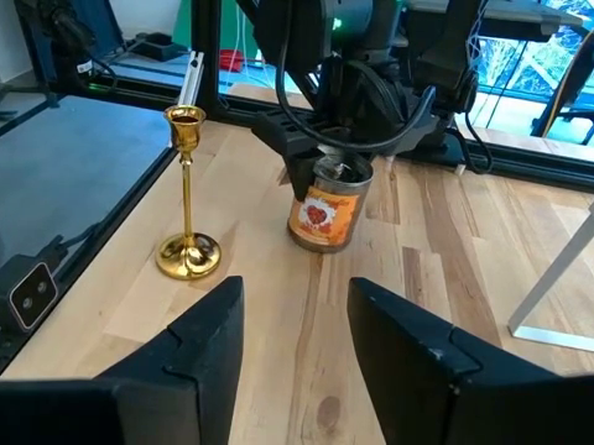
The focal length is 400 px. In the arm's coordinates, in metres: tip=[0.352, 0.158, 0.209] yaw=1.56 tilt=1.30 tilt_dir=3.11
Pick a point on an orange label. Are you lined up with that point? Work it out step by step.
Orange label: at (322, 215)
Going straight down, the gripper lands: below the picture
Offset right in the picture ≈ 0.058 m
Offset up in the picture ≈ 0.264 m
Picture right, in the arm's axes = (cos(yaw), sin(yaw)) = (cos(1.56), sin(1.56)) = (0.011, 1.000)
Picture up, in the arm's axes = (-sin(yaw), cos(yaw)) = (-1.000, 0.011)
Move = offset right · picture right + offset up · picture up = 0.058 · (0.011, 1.000) + 0.264 · (-1.000, 0.011) = (-0.263, 0.061) m
Goal = tip + move = (0.352, 0.158) + (-0.263, 0.061) = (0.089, 0.219) m
Distance to move = √((-0.263)² + 0.061²) = 0.270 m
Lined up (within 0.02 m)? 0.270 ≥ 0.02, so no
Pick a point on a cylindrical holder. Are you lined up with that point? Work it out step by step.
Cylindrical holder: at (189, 251)
Going straight down, the gripper lands: below the picture
Offset right in the picture ≈ -0.076 m
Offset up in the picture ≈ 0.235 m
Picture right, in the arm's axes = (cos(yaw), sin(yaw)) = (cos(1.56), sin(1.56)) = (0.011, 1.000)
Picture up, in the arm's axes = (-sin(yaw), cos(yaw)) = (-1.000, 0.011)
Move = offset right · picture right + offset up · picture up = -0.076 · (0.011, 1.000) + 0.235 · (-1.000, 0.011) = (-0.236, -0.073) m
Goal = tip + move = (0.352, 0.158) + (-0.236, -0.073) = (0.116, 0.085) m
Distance to move = √((-0.236)² + (-0.073)²) = 0.247 m
Lined up (within 0.02 m)? 0.247 ≥ 0.02, so no
